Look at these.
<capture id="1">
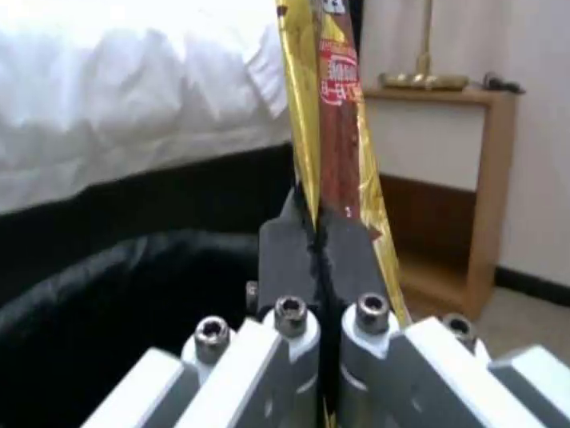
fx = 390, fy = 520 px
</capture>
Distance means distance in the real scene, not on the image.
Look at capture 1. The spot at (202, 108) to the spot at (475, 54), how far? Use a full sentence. The actual distance between the spot at (202, 108) and the spot at (475, 54) is close to 85.5 cm.
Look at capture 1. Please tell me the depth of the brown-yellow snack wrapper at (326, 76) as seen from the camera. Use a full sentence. The distance from the camera to the brown-yellow snack wrapper at (326, 76) is 14.1 cm.
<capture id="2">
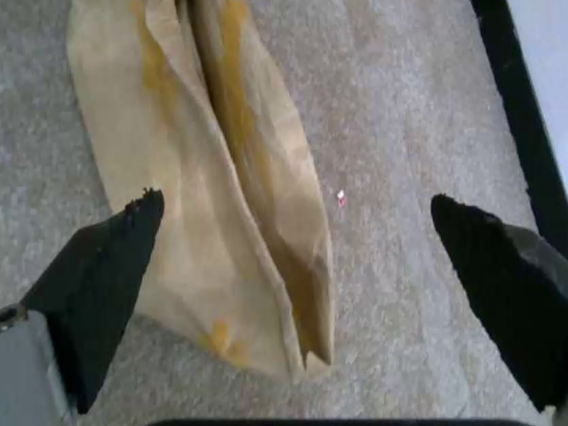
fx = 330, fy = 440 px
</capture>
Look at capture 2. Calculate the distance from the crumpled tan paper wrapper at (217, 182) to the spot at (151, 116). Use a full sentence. The crumpled tan paper wrapper at (217, 182) and the spot at (151, 116) sit about 4.3 cm from each other.
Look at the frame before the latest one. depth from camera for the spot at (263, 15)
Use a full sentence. The range from the camera to the spot at (263, 15) is 86.9 cm.
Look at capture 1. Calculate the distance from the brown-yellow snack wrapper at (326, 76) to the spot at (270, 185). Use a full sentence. Between the brown-yellow snack wrapper at (326, 76) and the spot at (270, 185), the distance is 94.7 cm.
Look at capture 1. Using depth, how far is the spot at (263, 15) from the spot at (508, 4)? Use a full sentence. Between the spot at (263, 15) and the spot at (508, 4), the distance is 71.9 cm.
